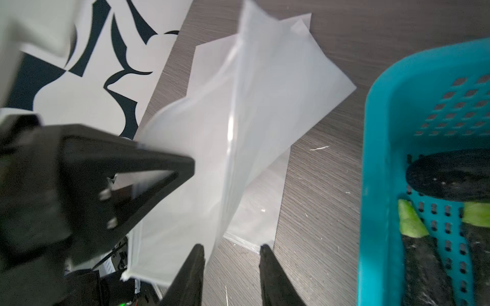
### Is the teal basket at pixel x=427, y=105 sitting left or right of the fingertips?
Right.

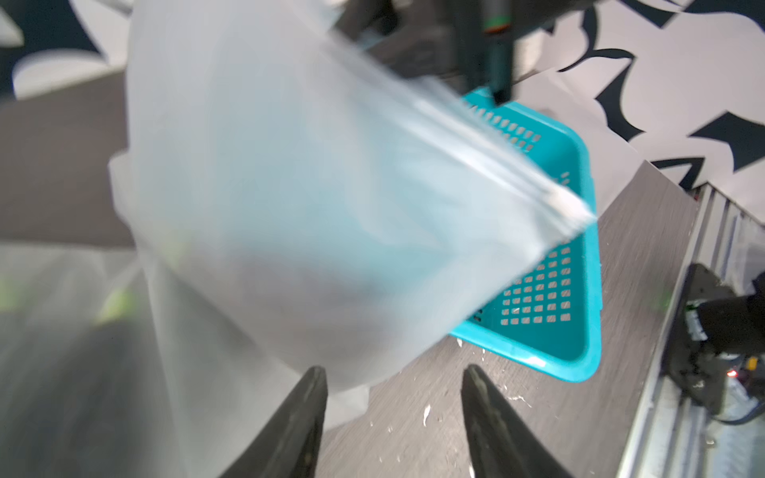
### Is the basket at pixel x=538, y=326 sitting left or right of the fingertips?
Right.

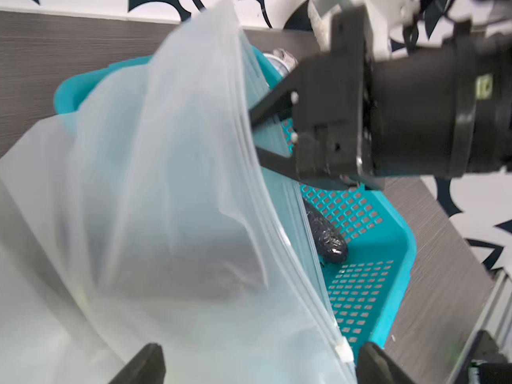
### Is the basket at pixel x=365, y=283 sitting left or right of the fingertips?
Right.

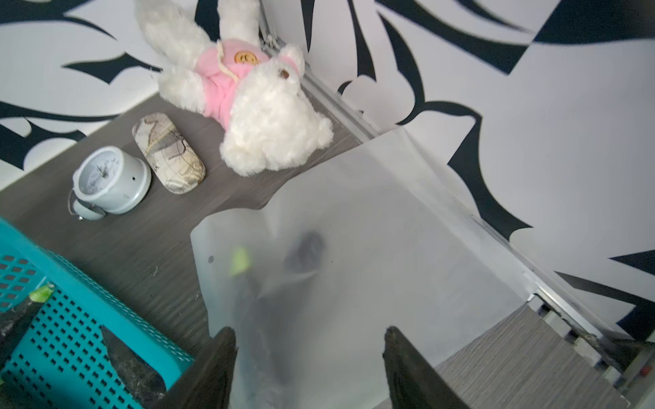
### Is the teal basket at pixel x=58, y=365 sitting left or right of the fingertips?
Left.

